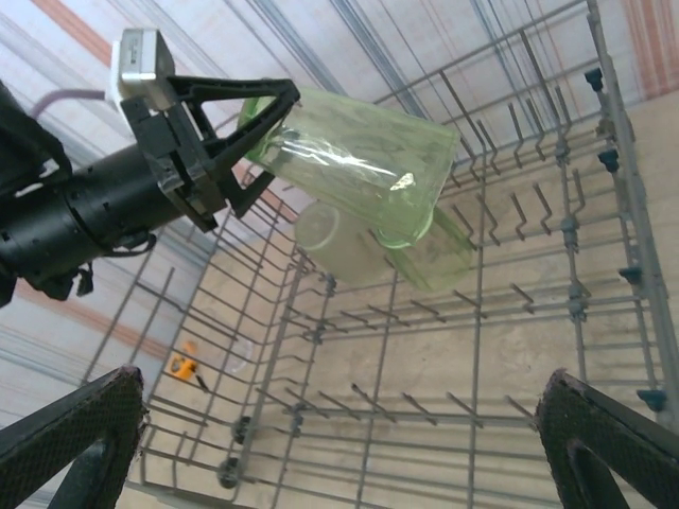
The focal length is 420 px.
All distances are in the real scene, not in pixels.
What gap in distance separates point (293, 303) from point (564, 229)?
415 mm

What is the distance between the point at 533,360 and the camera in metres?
0.390

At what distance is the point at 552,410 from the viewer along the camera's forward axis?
0.087 m

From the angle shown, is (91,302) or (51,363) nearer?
(51,363)

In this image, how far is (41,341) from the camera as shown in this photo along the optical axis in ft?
2.462

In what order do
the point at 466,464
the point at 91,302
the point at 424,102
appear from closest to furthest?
the point at 466,464, the point at 424,102, the point at 91,302

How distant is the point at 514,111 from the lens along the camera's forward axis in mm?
540

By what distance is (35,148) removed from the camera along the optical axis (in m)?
0.259

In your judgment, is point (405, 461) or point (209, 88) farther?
point (405, 461)

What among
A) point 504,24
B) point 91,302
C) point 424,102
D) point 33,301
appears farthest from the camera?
point 91,302

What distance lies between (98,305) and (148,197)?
0.690 metres

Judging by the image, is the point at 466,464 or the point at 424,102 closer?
the point at 466,464

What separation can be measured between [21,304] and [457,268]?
756mm

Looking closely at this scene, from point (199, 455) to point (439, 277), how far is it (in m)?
0.452

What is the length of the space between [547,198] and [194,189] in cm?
40.1

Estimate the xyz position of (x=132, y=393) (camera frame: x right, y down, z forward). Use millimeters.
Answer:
(-45, 31, 90)

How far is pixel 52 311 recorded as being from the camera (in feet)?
2.534

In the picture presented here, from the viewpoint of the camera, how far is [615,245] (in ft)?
1.317

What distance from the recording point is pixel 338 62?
55.0 centimetres

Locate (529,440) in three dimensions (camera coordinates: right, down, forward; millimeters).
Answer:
(165, 162, 356)

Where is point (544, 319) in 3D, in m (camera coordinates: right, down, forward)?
(0.202, 0.066, 0.403)

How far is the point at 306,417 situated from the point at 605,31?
55.9 cm

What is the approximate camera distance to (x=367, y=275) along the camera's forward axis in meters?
0.507
